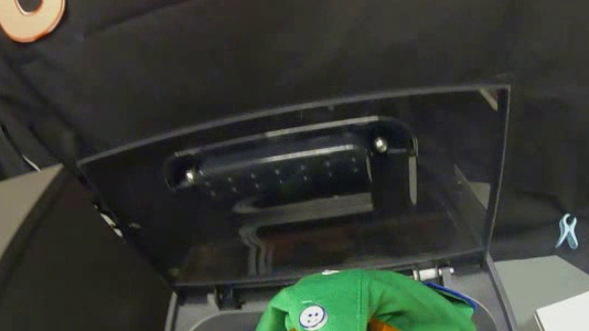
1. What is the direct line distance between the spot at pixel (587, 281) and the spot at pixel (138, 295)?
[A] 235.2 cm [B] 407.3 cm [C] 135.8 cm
C
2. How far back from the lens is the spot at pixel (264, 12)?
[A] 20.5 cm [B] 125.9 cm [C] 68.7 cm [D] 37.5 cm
C
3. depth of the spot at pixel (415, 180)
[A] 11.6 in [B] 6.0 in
A
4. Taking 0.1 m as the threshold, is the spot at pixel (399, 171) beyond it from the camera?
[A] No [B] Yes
B
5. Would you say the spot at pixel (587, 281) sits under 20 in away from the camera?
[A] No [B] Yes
A
